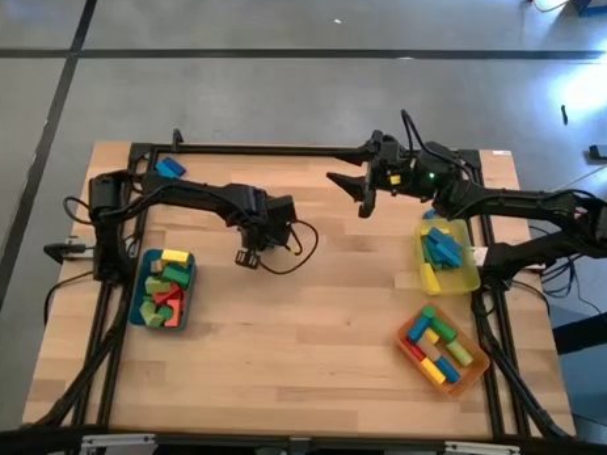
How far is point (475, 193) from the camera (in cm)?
77.4
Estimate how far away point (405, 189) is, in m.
0.804
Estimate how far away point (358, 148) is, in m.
0.829
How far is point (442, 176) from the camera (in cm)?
73.8
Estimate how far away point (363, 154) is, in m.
0.828
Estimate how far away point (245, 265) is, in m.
0.967
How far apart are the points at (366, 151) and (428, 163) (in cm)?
13.7
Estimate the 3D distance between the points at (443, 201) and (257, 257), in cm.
43.1
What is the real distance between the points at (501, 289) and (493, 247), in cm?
10.2
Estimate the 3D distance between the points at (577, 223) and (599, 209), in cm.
6.6
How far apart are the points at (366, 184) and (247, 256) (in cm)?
33.8
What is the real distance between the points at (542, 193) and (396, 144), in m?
0.259
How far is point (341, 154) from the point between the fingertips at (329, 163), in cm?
3.2
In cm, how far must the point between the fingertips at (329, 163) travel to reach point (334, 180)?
3.8
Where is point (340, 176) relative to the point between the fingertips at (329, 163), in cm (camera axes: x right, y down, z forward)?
1.8, 2.8, -2.3
